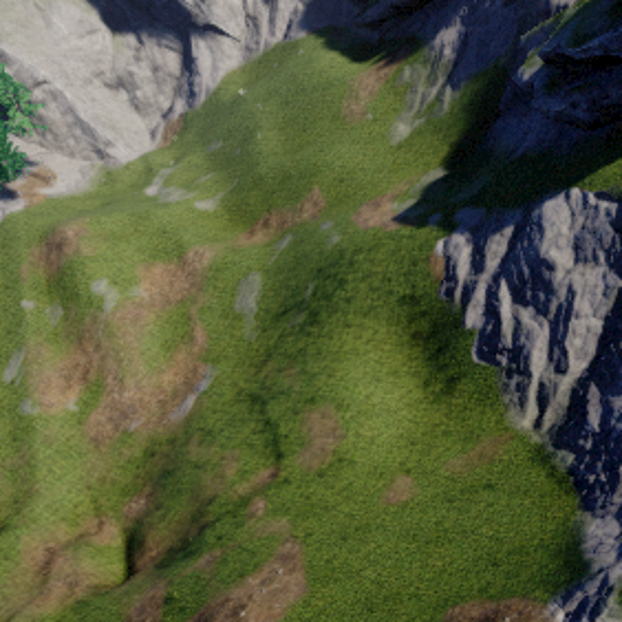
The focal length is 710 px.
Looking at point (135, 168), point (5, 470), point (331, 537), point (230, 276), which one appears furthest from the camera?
point (135, 168)

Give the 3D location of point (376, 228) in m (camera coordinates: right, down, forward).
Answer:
(3.68, -5.14, 46.12)

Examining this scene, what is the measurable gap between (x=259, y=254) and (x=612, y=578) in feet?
117

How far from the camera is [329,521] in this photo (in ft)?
106

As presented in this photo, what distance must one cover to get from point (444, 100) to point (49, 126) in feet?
134

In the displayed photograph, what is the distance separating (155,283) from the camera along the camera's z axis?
178 feet

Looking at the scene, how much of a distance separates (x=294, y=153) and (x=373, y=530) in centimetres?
3785

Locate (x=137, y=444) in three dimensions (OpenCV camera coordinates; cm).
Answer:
(-1153, 878, 4471)

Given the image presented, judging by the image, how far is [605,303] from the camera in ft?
111

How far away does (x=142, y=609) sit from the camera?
105 feet

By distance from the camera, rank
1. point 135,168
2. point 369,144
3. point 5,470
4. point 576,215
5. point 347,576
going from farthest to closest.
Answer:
1. point 135,168
2. point 369,144
3. point 5,470
4. point 576,215
5. point 347,576

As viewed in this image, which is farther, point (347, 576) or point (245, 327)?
point (245, 327)

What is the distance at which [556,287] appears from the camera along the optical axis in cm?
3575

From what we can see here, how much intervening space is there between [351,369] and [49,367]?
78.2ft

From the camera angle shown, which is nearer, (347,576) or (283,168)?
(347,576)

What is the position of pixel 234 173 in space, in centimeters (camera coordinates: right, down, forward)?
(-734, -1243, 6426)

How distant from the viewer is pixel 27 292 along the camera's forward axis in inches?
2189

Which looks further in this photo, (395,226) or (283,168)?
(283,168)

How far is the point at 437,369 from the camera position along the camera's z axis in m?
38.8

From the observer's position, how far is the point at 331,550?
99.6 feet

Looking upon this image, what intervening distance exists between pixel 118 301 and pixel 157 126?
31.2 m

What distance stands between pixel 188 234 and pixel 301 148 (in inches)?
478

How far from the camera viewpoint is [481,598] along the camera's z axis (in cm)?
2489
